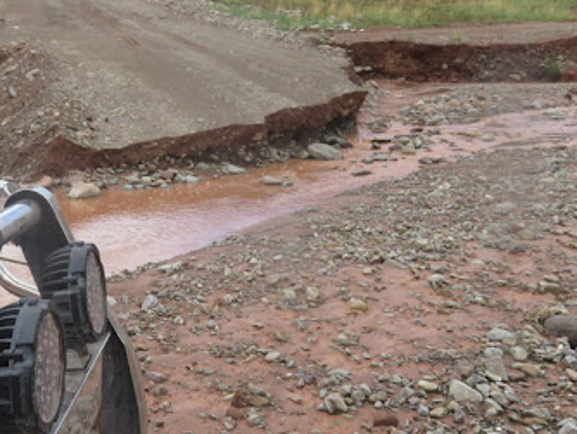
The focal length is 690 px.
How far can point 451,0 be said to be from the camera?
2119 centimetres

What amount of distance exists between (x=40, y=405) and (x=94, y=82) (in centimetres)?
969

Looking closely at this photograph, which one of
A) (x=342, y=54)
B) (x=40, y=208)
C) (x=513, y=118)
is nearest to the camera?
(x=40, y=208)

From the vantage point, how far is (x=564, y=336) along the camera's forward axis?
3.90m

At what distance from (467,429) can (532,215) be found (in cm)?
322

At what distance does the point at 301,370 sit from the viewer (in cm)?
368

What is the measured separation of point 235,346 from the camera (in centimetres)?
399

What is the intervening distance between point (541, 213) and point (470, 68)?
9.60m

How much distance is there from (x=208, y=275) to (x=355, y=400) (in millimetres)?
1982

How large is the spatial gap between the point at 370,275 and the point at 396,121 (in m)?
6.99

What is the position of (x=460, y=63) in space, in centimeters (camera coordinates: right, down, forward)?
(371, -332, 1484)

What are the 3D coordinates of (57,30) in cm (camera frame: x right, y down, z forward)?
(-469, -380, 1387)

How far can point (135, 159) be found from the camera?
28.6 ft

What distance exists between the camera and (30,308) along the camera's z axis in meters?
1.32

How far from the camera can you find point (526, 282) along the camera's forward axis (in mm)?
4649

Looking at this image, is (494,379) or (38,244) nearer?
(38,244)

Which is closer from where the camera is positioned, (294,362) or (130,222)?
(294,362)

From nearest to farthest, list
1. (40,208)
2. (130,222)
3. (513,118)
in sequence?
(40,208) < (130,222) < (513,118)

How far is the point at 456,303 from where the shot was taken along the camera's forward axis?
440 cm

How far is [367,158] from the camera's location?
9499 mm

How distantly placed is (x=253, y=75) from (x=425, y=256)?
6.97m

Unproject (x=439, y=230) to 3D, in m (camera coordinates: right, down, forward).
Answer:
(1.24, 0.11, 5.68)

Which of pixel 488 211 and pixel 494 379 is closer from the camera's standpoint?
pixel 494 379
